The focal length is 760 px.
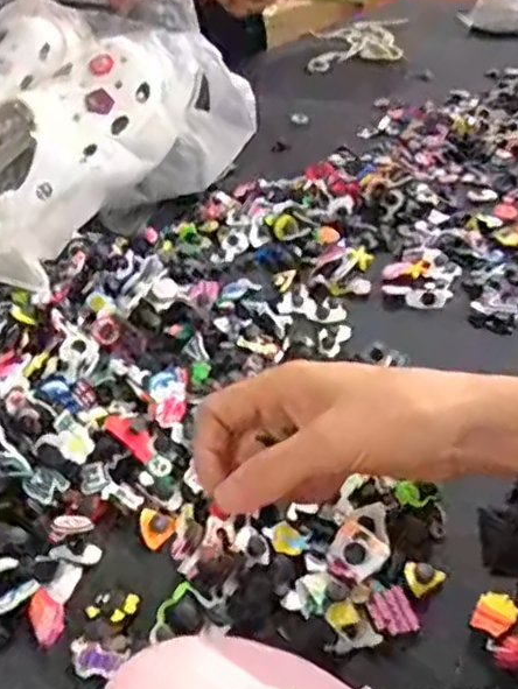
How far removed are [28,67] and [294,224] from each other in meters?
0.30

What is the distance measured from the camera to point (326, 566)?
0.41m

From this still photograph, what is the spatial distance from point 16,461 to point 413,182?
519 mm

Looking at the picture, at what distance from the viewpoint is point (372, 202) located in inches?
30.98

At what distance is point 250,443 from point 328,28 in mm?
1264

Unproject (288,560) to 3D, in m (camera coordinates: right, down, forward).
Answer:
(0.016, 0.119, 0.422)

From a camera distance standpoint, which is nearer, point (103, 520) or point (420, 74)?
point (103, 520)

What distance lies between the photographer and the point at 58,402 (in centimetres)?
54.4

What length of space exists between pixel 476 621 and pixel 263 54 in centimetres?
110.4

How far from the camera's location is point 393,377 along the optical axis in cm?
32.7

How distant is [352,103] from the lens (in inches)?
50.09

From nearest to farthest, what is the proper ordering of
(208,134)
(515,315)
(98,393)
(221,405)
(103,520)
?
(221,405) < (103,520) < (98,393) < (515,315) < (208,134)

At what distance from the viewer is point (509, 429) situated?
32.2cm

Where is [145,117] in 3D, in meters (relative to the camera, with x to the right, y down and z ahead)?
(-0.107, -0.213, 0.711)

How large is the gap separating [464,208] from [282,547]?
18.89 inches

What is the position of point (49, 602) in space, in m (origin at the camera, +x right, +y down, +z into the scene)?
(-0.112, 0.138, 0.402)

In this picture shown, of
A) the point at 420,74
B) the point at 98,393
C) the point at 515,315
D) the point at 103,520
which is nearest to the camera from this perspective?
the point at 103,520

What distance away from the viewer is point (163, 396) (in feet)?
1.74

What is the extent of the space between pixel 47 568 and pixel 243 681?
17.7 cm

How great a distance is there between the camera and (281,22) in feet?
4.92

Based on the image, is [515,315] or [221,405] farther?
[515,315]

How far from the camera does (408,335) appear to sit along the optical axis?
0.62 meters

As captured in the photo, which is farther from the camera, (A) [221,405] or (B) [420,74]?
(B) [420,74]
